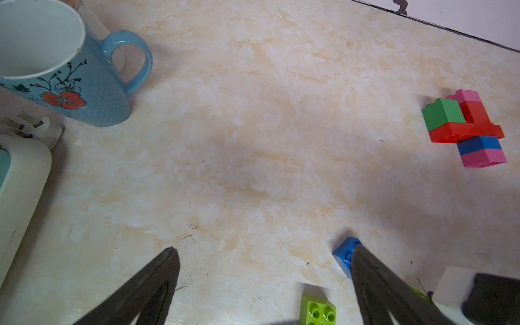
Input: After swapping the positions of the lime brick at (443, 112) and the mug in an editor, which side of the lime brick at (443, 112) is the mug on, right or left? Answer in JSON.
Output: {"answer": "right"}
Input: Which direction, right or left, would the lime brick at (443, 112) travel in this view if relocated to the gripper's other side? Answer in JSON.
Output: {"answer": "left"}
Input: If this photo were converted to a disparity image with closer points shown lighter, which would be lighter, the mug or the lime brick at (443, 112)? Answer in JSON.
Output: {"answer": "the mug"}
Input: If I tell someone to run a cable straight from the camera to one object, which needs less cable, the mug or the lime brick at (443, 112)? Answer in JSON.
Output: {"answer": "the mug"}
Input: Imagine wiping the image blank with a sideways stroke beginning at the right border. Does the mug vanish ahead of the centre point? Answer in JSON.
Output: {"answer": "no"}
